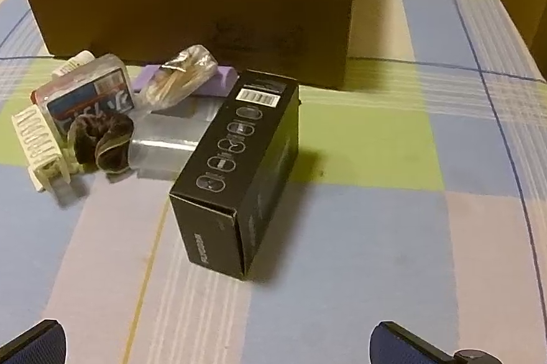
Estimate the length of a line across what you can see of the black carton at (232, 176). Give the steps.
Actual size ~ 14.6 cm
Opposite edges: (196, 263), (275, 75)
Apparent size = sqrt((275 - 196)**2 + (263 - 75)**2) = 204 px
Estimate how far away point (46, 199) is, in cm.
38.3
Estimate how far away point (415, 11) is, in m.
0.500
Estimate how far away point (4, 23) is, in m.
0.578
